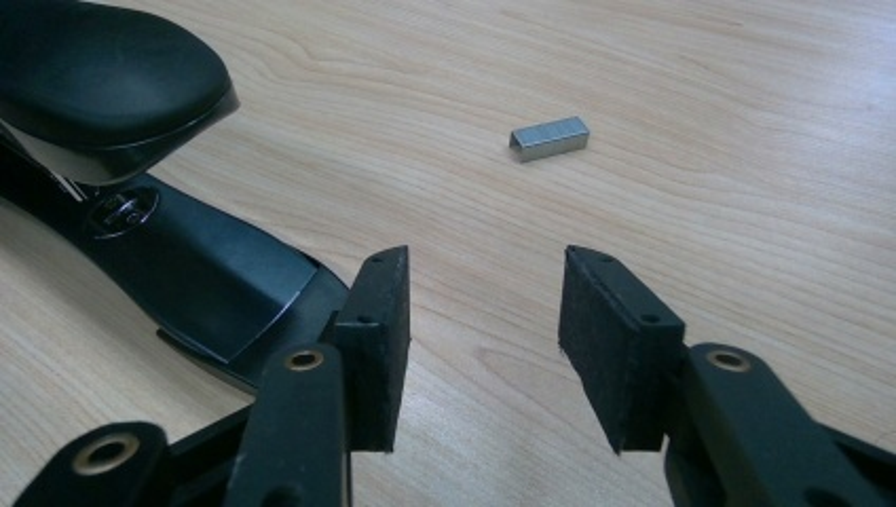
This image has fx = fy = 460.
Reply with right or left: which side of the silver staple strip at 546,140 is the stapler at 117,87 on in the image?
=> left
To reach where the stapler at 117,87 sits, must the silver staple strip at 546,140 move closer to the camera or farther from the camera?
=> closer
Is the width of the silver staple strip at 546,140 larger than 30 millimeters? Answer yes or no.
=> No
